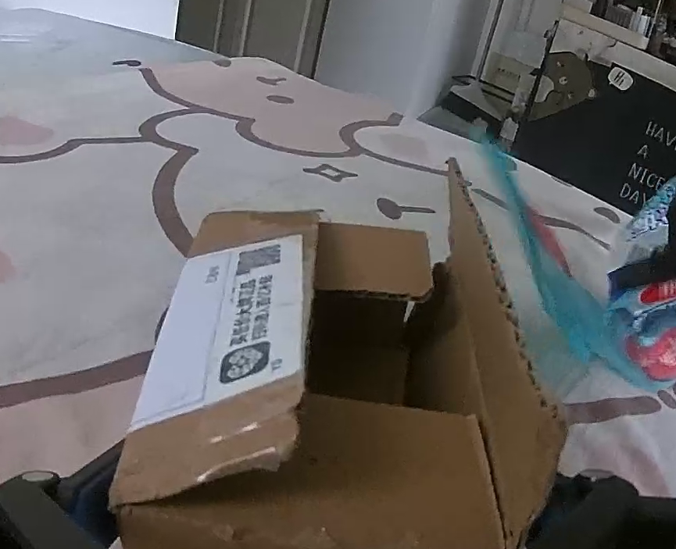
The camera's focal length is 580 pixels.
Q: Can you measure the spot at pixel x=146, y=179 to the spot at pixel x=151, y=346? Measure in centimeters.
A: 15.0 centimeters
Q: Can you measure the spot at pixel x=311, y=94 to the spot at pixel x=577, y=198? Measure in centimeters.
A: 26.3 centimeters
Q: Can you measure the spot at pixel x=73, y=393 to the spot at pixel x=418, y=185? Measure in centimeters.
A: 28.0 centimeters
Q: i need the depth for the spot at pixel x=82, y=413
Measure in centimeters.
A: 18.0 centimeters
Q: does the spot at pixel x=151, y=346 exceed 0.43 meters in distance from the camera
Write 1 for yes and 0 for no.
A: 0
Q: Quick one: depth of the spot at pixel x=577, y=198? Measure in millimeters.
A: 458 millimeters
